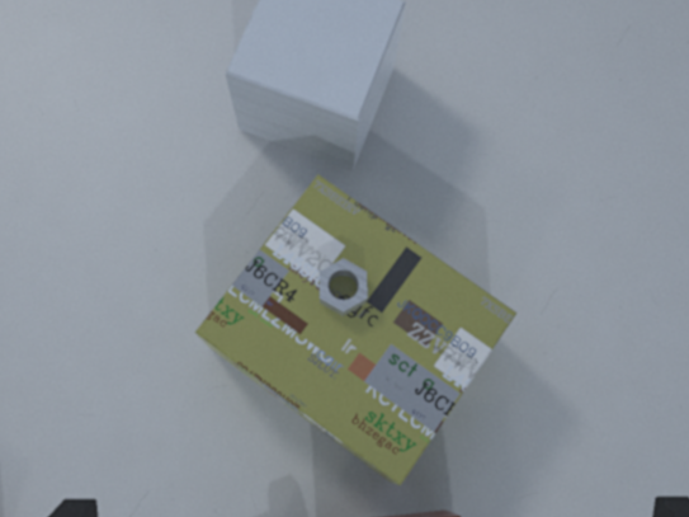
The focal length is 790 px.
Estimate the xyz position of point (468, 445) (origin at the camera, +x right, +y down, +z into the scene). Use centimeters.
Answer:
(5.8, 8.7, 36.8)

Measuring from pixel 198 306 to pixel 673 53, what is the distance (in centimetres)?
28.1

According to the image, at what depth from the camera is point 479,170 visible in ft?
1.318

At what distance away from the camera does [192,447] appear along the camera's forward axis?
14.32 inches

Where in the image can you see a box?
(368,351)

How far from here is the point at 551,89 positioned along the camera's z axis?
0.414 m

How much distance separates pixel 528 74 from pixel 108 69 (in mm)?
219

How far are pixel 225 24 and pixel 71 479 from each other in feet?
0.783

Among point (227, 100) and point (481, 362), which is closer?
point (481, 362)

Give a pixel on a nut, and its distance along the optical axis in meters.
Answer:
(350,272), 0.325 meters

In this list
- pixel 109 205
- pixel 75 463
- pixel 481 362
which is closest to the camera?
pixel 481 362

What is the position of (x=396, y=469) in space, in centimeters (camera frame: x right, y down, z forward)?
(2.1, 8.4, 31.4)

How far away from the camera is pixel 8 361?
1.218 feet

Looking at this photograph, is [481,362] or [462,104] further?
[462,104]

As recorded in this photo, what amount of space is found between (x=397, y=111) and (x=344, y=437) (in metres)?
0.176

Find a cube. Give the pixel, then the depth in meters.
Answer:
(315, 62), 0.346 meters

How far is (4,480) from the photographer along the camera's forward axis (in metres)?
0.358

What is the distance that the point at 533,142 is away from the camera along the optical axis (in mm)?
406

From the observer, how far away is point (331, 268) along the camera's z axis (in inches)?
12.74

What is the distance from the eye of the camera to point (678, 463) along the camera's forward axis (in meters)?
0.368
